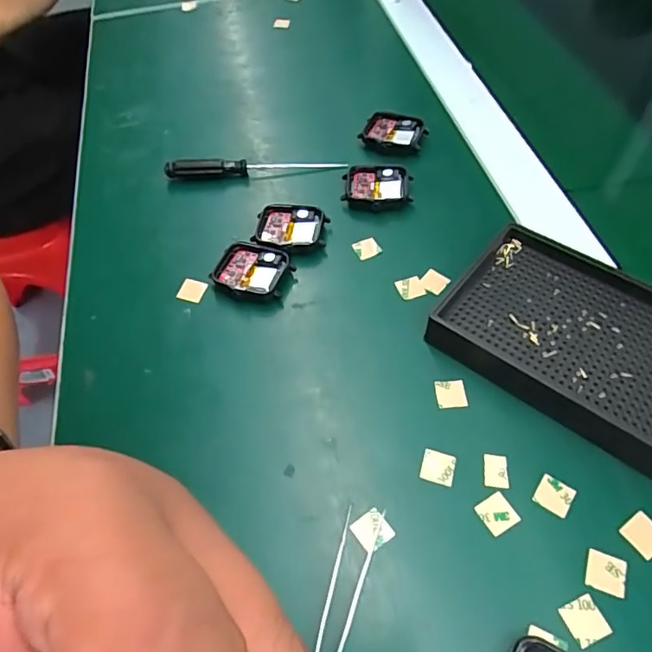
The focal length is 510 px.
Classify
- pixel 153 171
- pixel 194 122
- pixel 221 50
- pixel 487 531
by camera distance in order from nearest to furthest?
pixel 487 531 < pixel 153 171 < pixel 194 122 < pixel 221 50

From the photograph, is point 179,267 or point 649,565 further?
point 179,267

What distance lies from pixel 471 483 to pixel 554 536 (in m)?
0.041

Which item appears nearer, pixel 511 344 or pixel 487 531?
pixel 487 531

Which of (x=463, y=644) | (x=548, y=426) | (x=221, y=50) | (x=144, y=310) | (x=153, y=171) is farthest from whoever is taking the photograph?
(x=221, y=50)

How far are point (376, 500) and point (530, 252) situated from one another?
17.4 cm

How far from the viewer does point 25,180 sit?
2.210 feet

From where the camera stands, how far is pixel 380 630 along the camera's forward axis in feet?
0.696

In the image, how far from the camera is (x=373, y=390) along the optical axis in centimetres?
27.8

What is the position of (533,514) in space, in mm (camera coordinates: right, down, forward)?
(96, 87, 235)

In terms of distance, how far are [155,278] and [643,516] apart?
297mm

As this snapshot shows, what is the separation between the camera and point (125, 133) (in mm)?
424

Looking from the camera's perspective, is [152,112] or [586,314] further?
[152,112]

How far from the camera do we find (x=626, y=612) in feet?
0.690

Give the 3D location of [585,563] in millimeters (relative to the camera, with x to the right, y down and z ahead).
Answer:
(113, 104, 222)

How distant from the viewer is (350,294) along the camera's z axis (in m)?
0.316

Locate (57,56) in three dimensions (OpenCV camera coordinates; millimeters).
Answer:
(-368, -369, 697)

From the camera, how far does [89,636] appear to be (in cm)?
8.1

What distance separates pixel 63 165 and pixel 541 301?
2.041 ft

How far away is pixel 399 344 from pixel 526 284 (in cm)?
8.0

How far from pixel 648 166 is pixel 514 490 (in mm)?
850

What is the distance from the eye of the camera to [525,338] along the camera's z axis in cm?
27.2

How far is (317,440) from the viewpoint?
10.32 inches
